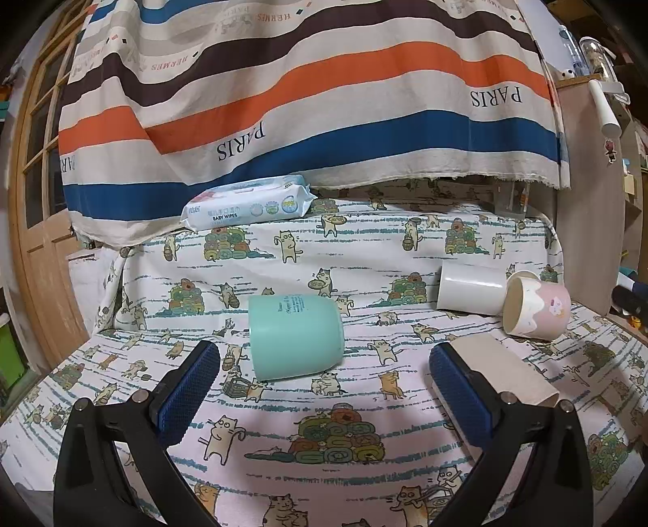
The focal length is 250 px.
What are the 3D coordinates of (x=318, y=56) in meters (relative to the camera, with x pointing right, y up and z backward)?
(-0.008, 0.376, -0.316)

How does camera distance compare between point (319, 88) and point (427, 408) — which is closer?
point (427, 408)

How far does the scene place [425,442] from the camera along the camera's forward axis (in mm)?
156

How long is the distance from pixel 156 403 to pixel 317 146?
1.394 feet

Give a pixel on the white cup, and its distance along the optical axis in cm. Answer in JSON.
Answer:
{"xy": [469, 292], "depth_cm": 32.9}

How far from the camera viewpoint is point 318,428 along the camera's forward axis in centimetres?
18.4

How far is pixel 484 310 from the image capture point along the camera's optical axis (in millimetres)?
328

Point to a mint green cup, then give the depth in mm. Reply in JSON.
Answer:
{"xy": [295, 336], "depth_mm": 220}

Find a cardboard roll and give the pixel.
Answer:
(501, 368)

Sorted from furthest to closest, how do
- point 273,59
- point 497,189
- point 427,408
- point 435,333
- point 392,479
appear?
point 497,189
point 273,59
point 435,333
point 427,408
point 392,479

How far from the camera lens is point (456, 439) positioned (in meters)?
0.150

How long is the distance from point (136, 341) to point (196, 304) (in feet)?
0.427

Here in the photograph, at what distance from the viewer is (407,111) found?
32.9cm

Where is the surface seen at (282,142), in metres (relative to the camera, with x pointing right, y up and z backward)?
(-0.072, 0.229, -0.400)

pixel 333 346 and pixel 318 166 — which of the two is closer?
pixel 333 346

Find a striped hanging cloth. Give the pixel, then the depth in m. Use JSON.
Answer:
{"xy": [308, 93], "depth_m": 0.350}

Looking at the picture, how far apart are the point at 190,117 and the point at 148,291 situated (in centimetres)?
32.3

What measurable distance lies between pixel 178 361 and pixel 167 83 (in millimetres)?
467

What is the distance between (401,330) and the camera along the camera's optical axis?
33.4 centimetres

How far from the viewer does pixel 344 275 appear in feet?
1.304

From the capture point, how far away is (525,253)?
1.330 feet
